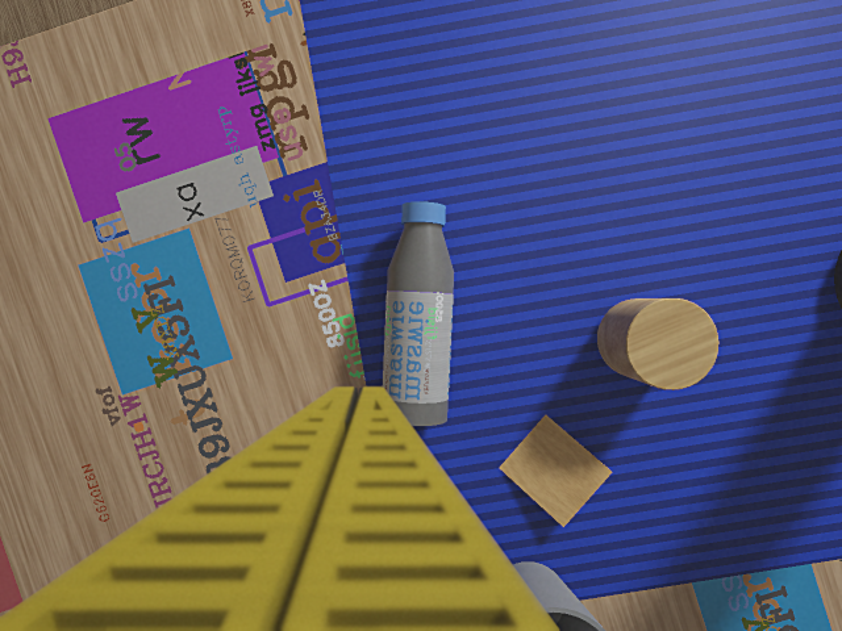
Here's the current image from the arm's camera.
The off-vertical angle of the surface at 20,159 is 90°.
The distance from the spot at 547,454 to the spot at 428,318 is 139 mm.
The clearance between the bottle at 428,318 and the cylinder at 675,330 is 108 mm.
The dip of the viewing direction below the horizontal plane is 88°.
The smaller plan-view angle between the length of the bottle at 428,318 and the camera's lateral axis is 87°.
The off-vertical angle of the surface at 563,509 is 76°.
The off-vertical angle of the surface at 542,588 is 9°.
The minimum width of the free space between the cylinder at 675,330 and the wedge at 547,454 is 57 mm.
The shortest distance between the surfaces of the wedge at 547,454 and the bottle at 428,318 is 60 mm.
